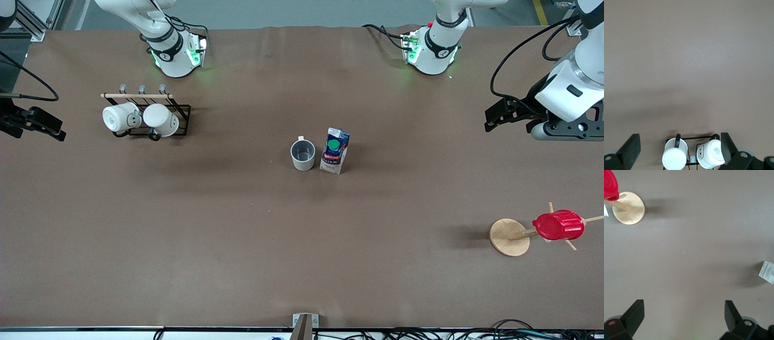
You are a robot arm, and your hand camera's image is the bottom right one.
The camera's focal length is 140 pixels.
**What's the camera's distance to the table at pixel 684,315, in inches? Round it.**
25 in.

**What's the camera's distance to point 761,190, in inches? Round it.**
21 in.

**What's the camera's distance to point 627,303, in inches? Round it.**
25 in.

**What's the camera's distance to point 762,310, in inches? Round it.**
25 in.

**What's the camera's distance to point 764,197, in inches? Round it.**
21 in.

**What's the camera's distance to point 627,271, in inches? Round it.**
24 in.

